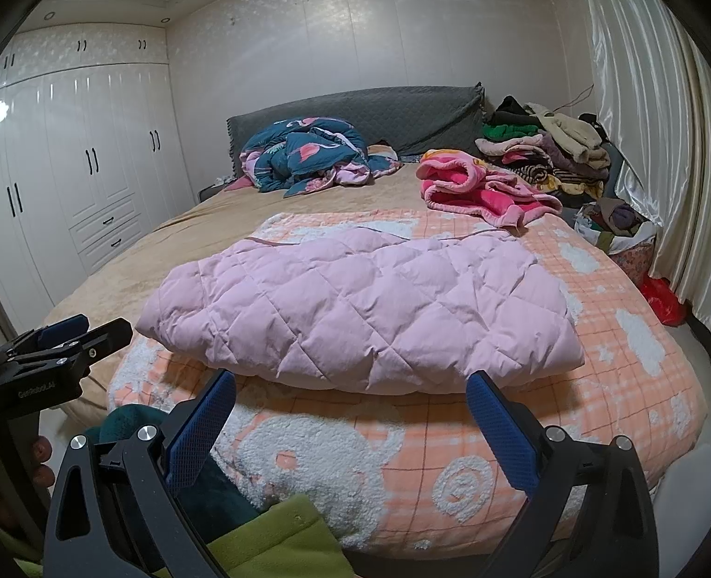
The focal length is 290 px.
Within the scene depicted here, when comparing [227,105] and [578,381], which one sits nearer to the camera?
[578,381]

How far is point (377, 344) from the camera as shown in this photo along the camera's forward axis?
282mm

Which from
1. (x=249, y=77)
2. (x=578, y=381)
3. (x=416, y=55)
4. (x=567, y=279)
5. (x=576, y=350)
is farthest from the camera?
(x=249, y=77)

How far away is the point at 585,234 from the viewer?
3.886 ft

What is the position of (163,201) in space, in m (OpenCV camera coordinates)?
(-1.915, -0.888, 2.285)

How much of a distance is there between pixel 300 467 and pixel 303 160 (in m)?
1.387

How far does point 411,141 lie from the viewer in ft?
6.389

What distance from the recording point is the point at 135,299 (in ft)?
2.005

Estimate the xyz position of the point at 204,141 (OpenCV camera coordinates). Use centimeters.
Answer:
(-156.0, -154.3, 235.9)

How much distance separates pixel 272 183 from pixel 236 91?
57.69 inches

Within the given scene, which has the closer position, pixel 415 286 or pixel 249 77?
pixel 415 286

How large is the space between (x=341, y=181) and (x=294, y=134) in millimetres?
438

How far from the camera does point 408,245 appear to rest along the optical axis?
0.433 metres

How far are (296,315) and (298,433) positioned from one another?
138 millimetres

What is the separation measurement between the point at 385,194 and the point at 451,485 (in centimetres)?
106.2

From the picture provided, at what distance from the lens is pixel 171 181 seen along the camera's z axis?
2351mm

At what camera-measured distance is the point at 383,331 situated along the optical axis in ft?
0.945

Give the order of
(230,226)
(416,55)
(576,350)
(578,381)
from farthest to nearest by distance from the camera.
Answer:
(416,55)
(230,226)
(578,381)
(576,350)

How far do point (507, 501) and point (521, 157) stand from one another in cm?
182.8

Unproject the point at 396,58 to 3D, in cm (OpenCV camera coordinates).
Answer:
(34.7, -192.7, 178.2)

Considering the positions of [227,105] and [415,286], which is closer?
[415,286]

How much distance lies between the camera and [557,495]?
42 millimetres

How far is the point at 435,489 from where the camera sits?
0.229 metres
